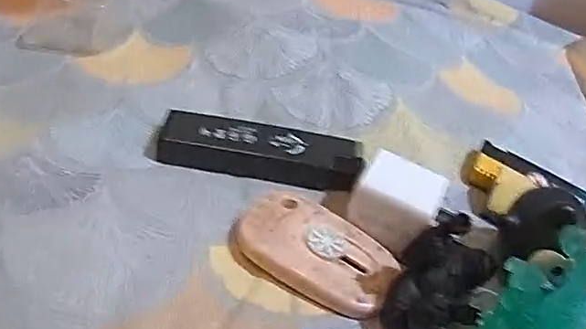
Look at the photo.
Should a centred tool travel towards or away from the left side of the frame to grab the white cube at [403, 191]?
away from
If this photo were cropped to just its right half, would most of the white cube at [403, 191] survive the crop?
yes
